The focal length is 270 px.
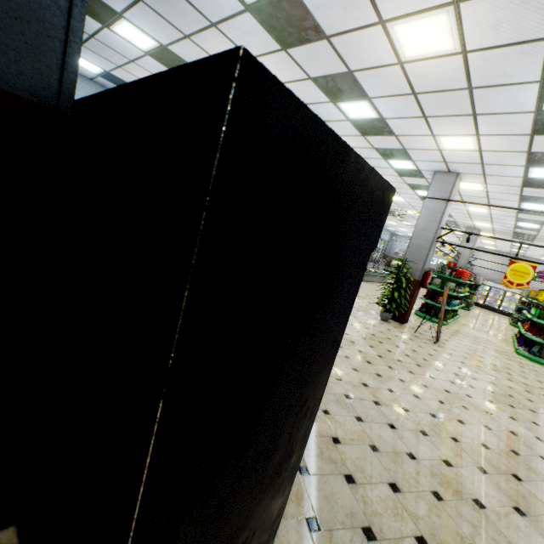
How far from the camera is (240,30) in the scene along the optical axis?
4.61 m

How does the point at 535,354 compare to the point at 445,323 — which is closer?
the point at 535,354

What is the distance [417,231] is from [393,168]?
2422mm

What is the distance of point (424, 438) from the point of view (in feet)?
11.1

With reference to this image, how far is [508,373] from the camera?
6961 mm

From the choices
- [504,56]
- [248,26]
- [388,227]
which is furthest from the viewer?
[388,227]

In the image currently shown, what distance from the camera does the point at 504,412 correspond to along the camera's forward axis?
15.4ft

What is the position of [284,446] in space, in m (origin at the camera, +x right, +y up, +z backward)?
(0.05, -0.75, -1.17)

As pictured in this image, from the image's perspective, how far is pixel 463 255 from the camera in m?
16.5

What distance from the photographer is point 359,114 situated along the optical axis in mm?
6352

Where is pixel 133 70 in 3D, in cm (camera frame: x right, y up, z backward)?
(-378, 550, -744)

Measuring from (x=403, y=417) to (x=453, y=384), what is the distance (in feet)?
7.76

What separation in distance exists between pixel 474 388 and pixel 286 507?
16.8 feet

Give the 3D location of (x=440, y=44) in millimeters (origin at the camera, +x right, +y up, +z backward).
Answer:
(2341, 3154, -3773)

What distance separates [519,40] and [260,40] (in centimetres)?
373

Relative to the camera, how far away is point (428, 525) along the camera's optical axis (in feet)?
7.35

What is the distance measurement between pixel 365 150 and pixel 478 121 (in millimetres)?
3458

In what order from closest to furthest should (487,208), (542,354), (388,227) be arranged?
(542,354) → (487,208) → (388,227)

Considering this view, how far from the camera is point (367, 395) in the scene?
400 cm

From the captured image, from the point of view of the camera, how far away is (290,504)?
82.6 inches

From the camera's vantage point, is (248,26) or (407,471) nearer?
(407,471)

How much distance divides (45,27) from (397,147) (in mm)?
8316

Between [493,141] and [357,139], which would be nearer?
[493,141]
